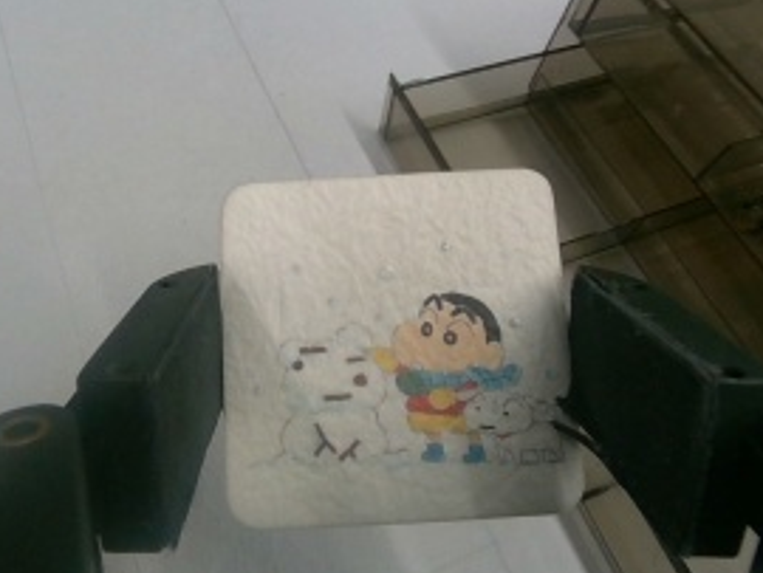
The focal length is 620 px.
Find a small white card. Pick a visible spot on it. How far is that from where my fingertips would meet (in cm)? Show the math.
Where the fingertips would meet: at (389, 311), depth: about 11.2 cm
Small white card: at (397, 365), depth: about 8.7 cm
Forward = object depth - fingertip depth = 8.7 - 11.2 = -2.5 cm
Right of the fingertips: about -0.1 cm
Down from the fingertips: about 0.6 cm
Distance = sqrt(forward^2 + right^2 + down^2) = sqrt((-2.5)^2 + (-0.1)^2 + 0.6^2) = 2.6 cm
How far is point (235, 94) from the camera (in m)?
0.244
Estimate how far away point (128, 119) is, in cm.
23.2
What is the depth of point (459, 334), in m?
0.087
